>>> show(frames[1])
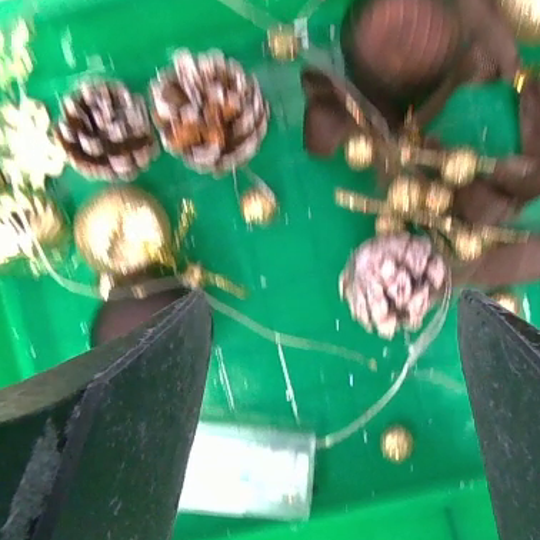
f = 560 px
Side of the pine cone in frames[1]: right.
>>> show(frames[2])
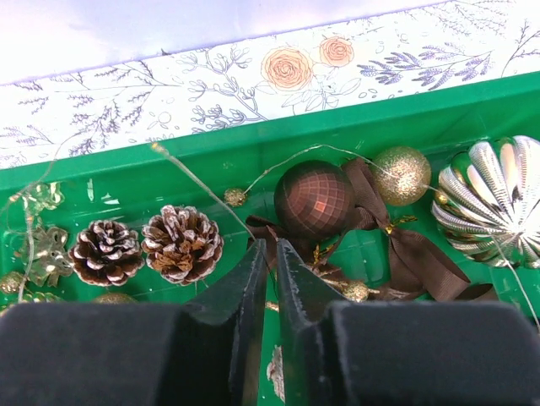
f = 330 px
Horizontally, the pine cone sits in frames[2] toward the left.
